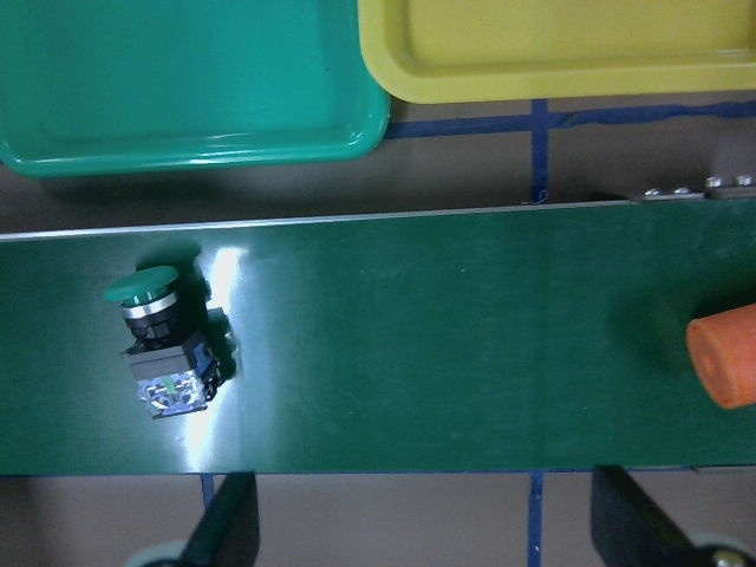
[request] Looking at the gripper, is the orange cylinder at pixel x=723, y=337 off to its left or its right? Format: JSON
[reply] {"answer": "right"}
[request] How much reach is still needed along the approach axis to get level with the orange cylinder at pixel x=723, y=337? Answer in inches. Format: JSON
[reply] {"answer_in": 3.6}
